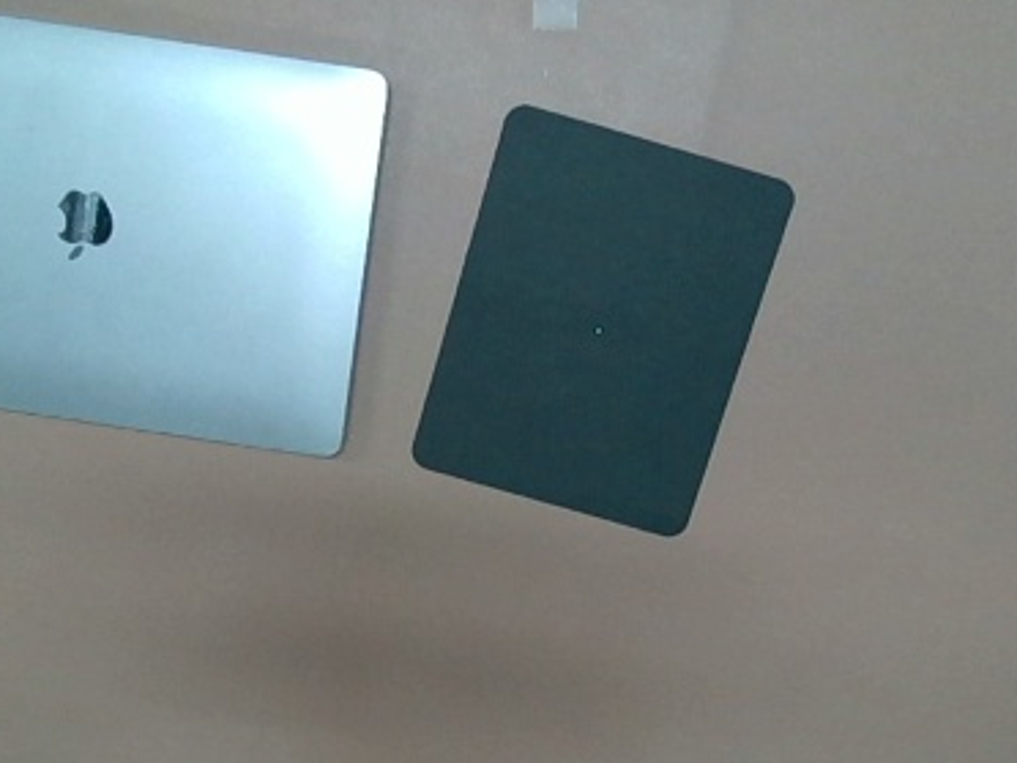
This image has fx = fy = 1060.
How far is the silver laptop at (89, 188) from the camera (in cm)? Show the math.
Physical size ≈ 21.0 cm
Edge pixels: (57, 414), (112, 32)
Size in pixels = √((112 - 57)² + (414 - 32)²) = 386 px
Distance from the camera = focal length × physical size / size in pixels = 1060 × 21.0 / 386 = 57.7 cm
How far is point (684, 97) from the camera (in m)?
0.568
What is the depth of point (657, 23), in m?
0.562
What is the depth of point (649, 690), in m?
0.625
